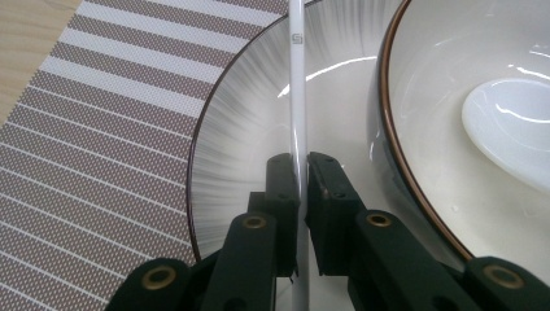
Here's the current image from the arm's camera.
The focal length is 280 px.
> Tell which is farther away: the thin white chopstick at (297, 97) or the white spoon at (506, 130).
the white spoon
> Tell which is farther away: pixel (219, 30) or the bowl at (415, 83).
pixel (219, 30)
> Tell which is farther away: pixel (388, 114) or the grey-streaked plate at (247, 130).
the grey-streaked plate at (247, 130)
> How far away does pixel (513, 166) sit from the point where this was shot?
10.8 cm
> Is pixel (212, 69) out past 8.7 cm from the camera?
yes
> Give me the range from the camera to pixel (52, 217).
15.0 cm
